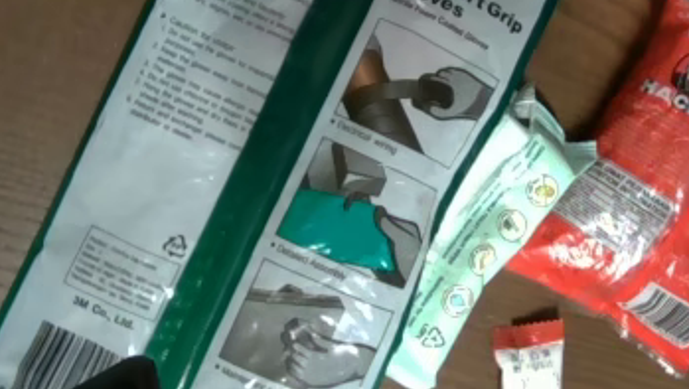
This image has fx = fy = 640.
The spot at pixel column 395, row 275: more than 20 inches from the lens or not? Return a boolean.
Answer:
False
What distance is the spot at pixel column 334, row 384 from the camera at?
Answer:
9.3 inches
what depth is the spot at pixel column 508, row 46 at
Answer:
9.2 inches
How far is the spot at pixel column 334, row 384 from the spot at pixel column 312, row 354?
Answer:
0.5 inches
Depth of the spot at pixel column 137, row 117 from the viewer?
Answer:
9.4 inches
